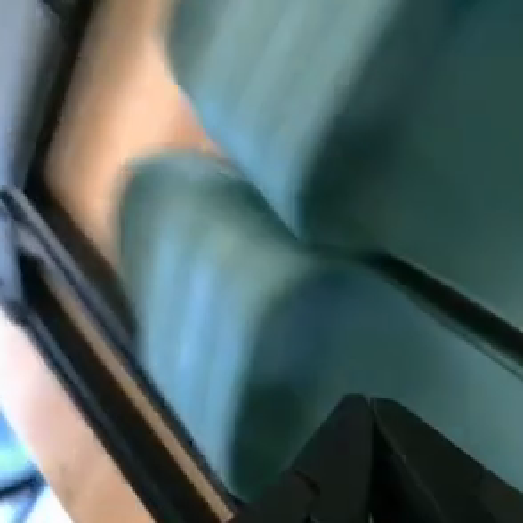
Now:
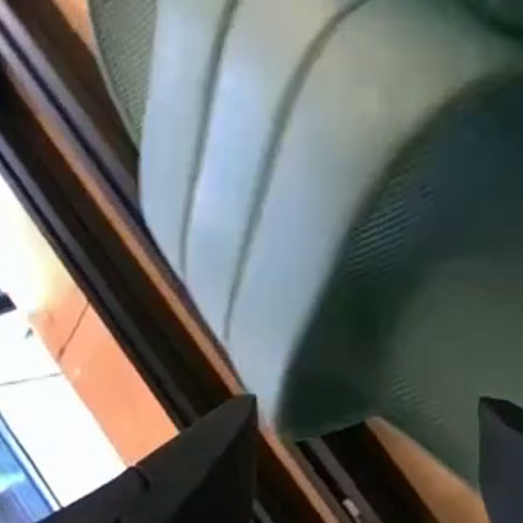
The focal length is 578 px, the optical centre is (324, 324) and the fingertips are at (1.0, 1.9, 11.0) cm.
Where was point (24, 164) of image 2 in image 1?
[57, 343]
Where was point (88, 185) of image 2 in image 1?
[102, 356]
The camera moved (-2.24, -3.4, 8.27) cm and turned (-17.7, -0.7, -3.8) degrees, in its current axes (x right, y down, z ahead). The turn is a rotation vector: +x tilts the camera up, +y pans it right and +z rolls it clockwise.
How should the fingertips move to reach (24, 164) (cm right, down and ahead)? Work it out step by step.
Match in image 1: (57, 343)
Lens distortion: small
Corrected for the turn = (57, 343) rotated by (17.7, 0.7, 3.8) degrees = (60, 142)
Parallax in x = 60 - 24 = 36 px
Pixels from centre = 60 - 324 = -264 px
Depth = (focal length * move right - pixels from centre * move ahead) / parallax = (578 * (-2.24) - (-264) * 8.27) / 36 = (-1294.72 - (-2183.28)) / 36 = 888.56 / 36 = 24.7 cm
Right of the camera: about -13.0 cm
Down from the camera: about -6.9 cm
Offset = (right, down, depth) - fingertips = (-13.0, -6.9, 24.7) - (1.0, 1.9, 11.0) = (-14.0, -8.8, 13.7) cm
Would the fingertips close on that exact spot? no
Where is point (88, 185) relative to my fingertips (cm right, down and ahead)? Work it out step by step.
Match in image 1: (102, 356)
Lens distortion: small
Corrected for the turn = (102, 356) rotated by (17.7, 0.7, 3.8) degrees = (107, 159)
Parallax in y = 159 - 185 = -26 px
Pixels from centre = 159 - 324 = -165 px
Depth = (focal length * move down - pixels from centre * move ahead) / parallax = (578 * (-3.4) - (-165) * 8.27) / (-26) = (-1965.2 - (-1364.55)) / (-26) = -600.65 / (-26) = 23.1 cm
Right of the camera = (x - centre x) * depth / focal length = (88 - 324) * 23.1 / 578 = -9.4 cm
Down from the camera = (y - centre y) * depth / focal length = (185 - 324) * 23.1 / 578 = -5.6 cm
Offset = (right, down, depth) - fingertips = (-9.4, -5.6, 23.1) - (1.0, 1.9, 11.0) = (-10.4, -7.5, 12.1) cm
Would the fingertips close on that exact spot? no
